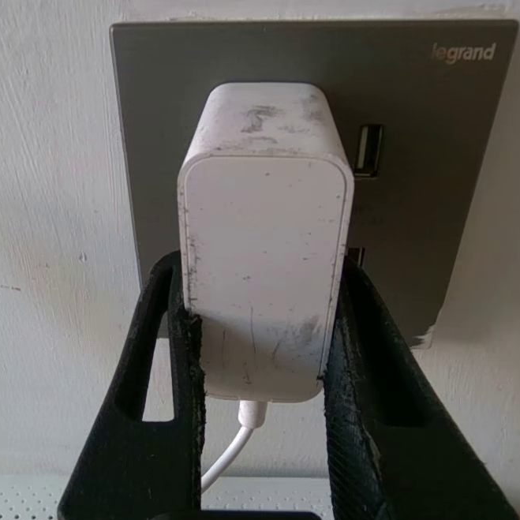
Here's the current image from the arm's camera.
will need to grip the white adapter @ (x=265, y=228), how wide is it 3.1 cm.
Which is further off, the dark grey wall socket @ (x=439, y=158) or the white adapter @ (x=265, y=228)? The dark grey wall socket.
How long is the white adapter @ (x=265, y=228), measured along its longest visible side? 7.4 cm.
